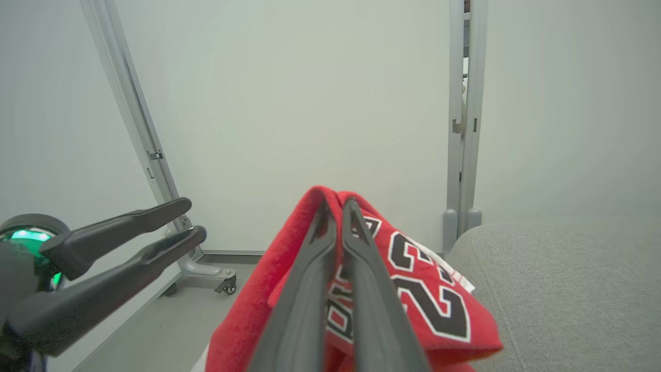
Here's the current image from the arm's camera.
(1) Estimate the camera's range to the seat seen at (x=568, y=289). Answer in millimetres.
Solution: About 295 millimetres.
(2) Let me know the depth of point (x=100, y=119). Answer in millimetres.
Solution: About 677 millimetres.
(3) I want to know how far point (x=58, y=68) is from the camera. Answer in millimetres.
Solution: About 585 millimetres.
